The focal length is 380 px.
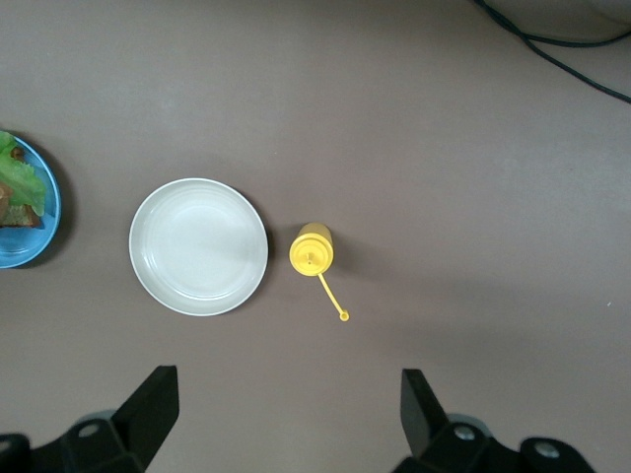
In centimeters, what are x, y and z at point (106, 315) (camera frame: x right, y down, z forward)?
(-32.4, 11.9, 58.1)

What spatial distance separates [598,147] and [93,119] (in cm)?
71.1

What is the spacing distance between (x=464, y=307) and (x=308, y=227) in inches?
10.30

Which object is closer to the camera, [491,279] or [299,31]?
[299,31]

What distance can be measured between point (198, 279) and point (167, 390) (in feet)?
1.440

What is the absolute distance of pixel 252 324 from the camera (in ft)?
1.888

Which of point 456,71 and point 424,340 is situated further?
point 424,340

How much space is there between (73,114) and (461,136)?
0.550 m

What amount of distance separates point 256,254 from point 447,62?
0.372 m

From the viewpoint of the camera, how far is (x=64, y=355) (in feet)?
1.946

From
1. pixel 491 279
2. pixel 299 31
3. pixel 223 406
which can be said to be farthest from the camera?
pixel 223 406

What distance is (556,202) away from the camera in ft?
1.756

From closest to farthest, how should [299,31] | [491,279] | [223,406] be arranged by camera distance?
[299,31], [491,279], [223,406]

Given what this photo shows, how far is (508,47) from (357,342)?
46.2 centimetres

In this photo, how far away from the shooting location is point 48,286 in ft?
1.896

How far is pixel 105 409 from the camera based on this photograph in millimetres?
604

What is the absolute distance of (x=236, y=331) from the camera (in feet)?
1.897

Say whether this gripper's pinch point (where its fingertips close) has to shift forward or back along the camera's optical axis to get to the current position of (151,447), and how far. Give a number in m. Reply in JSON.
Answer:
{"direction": "back", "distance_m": 0.038}

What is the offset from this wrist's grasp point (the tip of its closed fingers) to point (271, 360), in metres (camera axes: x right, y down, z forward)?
(-0.060, 0.127, 0.419)

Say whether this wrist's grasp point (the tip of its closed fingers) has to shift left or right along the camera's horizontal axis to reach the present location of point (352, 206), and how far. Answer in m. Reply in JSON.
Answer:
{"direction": "right", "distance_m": 0.060}

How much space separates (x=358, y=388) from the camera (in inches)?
23.04

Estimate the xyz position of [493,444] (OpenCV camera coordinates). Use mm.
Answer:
(48, 56, 103)

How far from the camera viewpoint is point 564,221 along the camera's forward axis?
1.767 feet

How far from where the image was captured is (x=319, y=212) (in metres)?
0.548

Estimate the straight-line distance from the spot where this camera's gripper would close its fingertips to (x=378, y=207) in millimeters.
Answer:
405

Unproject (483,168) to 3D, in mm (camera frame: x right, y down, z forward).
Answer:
(232, -98, 531)

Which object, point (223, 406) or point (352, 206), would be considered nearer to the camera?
point (352, 206)
